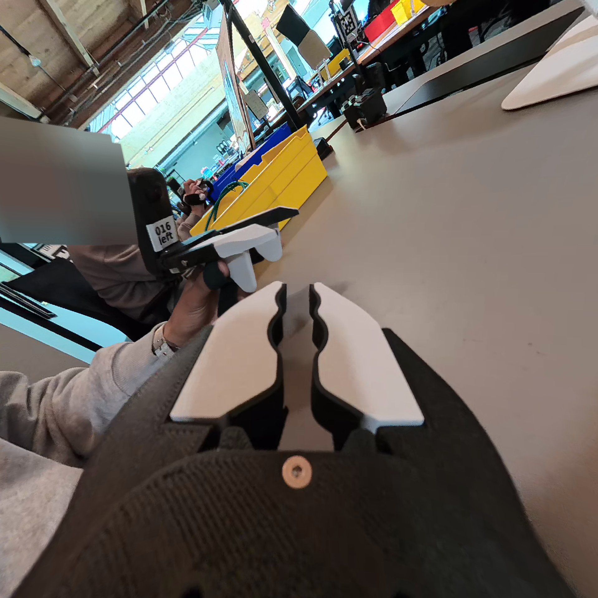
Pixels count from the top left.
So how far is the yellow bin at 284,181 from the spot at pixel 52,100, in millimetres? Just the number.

6747

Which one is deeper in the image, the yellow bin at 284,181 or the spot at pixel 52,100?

spot at pixel 52,100

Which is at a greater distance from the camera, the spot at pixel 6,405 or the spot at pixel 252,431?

spot at pixel 6,405

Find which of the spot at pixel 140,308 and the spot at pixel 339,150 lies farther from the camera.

spot at pixel 140,308

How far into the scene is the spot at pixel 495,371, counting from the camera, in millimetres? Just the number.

136

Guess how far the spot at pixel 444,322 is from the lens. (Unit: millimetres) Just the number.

172

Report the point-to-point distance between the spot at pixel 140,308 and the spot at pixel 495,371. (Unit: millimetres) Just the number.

1251

